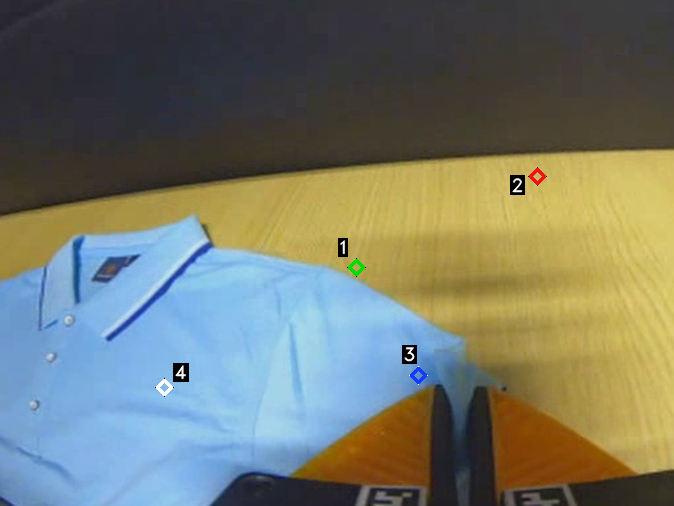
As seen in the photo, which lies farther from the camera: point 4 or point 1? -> It would be point 1.
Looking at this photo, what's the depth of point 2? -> It's 0.244 metres away.
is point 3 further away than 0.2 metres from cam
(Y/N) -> N
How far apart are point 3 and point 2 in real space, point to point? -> My estimate is 0.180 metres.
